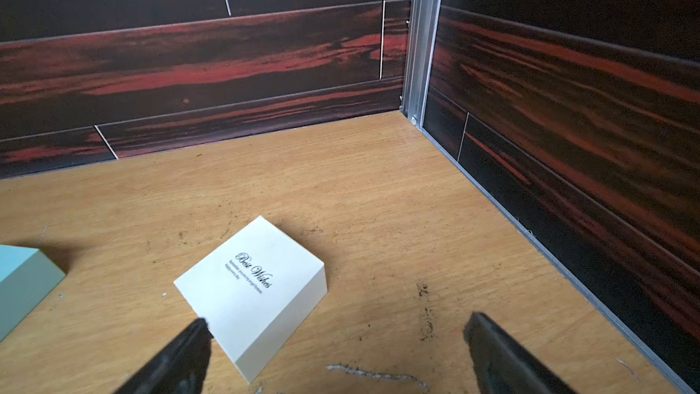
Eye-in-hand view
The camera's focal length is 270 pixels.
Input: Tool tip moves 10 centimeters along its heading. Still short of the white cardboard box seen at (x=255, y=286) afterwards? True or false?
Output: false
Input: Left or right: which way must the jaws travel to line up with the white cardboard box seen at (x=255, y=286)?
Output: Looks like left.
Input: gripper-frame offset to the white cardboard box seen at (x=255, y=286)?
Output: Shift 5.8 centimeters left, 6.0 centimeters down and 7.5 centimeters forward.
